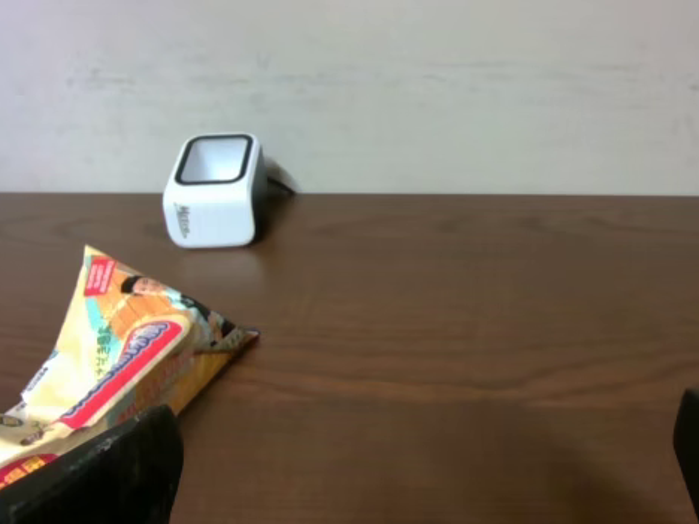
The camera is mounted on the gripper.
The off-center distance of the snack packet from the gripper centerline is 16 centimeters to the left.
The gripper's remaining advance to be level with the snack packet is 17 centimeters.
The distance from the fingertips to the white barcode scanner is 43 centimeters.
